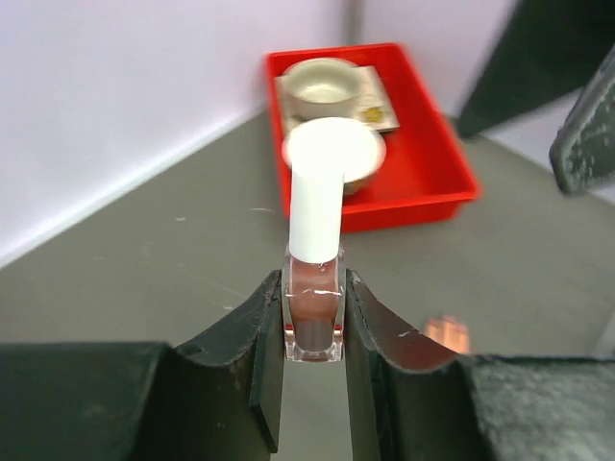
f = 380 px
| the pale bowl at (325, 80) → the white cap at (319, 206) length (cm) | 71.4 |
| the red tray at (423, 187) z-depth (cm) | 66.1 |
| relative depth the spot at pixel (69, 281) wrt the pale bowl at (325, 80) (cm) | -19.2 |
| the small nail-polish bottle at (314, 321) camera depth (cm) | 11.6 |
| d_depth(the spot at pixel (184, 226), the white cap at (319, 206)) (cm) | 51.4 |
